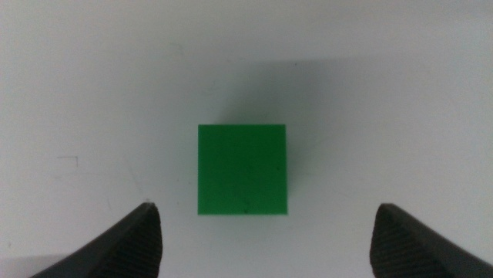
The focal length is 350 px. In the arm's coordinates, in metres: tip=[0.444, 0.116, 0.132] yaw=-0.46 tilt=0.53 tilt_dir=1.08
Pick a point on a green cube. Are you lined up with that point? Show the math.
Green cube: at (242, 149)
Spot straight below the gripper: (252, 219)
Error right in the image ≈ -0.007 m
Error up in the image ≈ 0.039 m
Image right, in the arm's axes = (cos(yaw), sin(yaw)) = (cos(-0.46), sin(-0.46)) = (0.896, -0.444)
Image up, in the arm's axes = (-sin(yaw), cos(yaw)) = (0.444, 0.896)
Move = error right × image right + error up × image up = -0.007 × (0.896, -0.444) + 0.039 × (0.444, 0.896) = (0.011, 0.038) m
New position = tip + move = (0.444, 0.116) + (0.011, 0.038) = (0.455, 0.154) m
Length of the move = √(0.011² + 0.038²) = 0.040 m
Lined up (within 0.02 m)? 0.040 ≥ 0.02, so no
